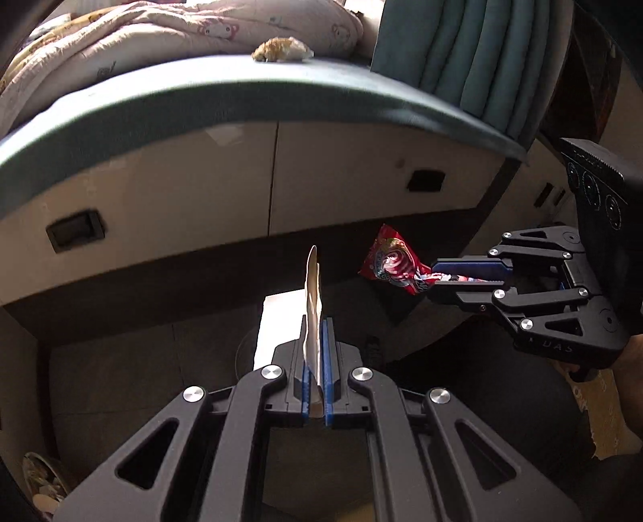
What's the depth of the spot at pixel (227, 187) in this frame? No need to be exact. about 0.22 m
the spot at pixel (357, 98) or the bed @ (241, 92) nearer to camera the bed @ (241, 92)
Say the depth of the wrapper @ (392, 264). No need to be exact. about 0.17 m
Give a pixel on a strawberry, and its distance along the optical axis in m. no strawberry visible
